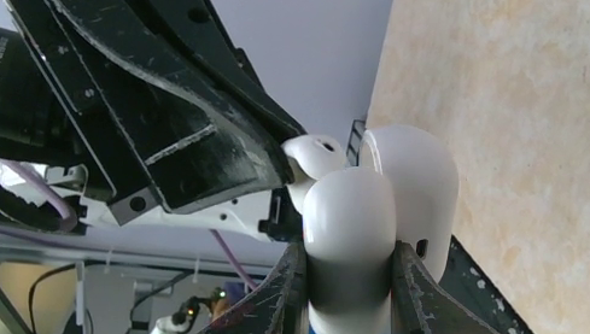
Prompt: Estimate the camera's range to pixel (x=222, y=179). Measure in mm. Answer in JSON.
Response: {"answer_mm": 190}

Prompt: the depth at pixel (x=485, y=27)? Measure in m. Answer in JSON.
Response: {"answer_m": 0.455}

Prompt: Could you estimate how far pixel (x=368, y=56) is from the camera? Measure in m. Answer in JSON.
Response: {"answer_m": 0.828}

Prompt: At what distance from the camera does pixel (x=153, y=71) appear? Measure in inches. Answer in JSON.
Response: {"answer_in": 7.1}

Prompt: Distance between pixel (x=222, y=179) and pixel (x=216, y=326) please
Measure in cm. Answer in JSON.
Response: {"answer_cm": 10.1}

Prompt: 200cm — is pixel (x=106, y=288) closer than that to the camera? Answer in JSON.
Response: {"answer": true}

